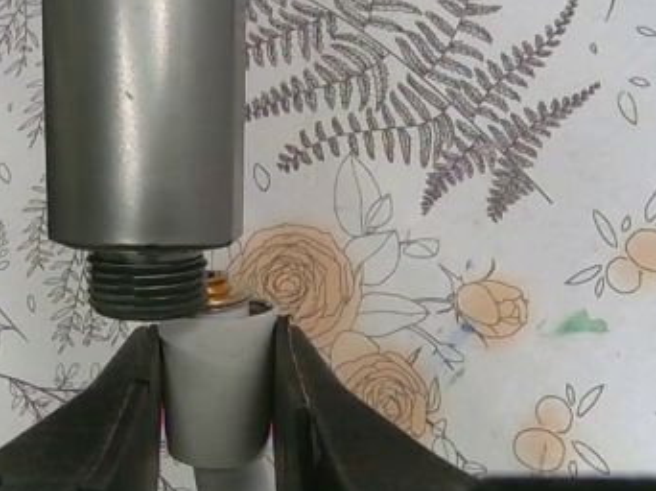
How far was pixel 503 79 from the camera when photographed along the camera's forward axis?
22.9cm

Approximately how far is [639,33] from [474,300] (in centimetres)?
9.0

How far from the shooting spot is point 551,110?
0.225 m

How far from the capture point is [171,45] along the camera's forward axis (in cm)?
11.3

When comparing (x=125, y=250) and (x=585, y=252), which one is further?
(x=585, y=252)

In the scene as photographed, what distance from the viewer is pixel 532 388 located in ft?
0.686

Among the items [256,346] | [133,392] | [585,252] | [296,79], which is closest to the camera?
[133,392]

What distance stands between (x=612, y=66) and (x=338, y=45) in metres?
0.079

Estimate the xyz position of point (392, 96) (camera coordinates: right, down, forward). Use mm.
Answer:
(19, -45, 232)

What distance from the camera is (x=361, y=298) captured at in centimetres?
22.0

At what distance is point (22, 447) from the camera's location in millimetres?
83

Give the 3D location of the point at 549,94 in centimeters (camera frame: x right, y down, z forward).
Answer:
(6.3, -4.3, 22.6)

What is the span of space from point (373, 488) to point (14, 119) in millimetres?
217

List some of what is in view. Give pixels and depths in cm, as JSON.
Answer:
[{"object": "pale sleeve", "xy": [211, 392], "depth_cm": 13.0}]

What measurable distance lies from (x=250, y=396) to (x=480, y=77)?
137 mm

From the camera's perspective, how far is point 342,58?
0.778ft

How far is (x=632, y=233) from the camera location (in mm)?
215

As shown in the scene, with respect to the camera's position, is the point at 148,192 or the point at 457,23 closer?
the point at 148,192
